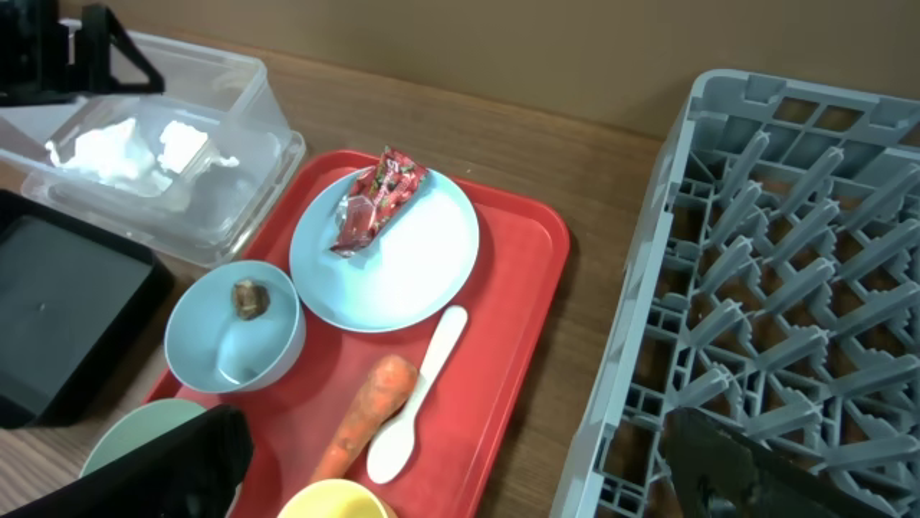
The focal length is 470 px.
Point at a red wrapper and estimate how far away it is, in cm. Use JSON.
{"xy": [384, 187], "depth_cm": 47.1}
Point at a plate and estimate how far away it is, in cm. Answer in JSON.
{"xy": [375, 292], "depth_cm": 43.9}
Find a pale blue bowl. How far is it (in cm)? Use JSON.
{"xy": [232, 354], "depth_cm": 42.7}
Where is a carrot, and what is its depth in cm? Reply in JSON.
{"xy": [384, 390], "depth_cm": 36.1}
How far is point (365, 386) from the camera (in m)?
0.368
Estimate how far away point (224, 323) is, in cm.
43.7
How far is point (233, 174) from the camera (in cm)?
46.6
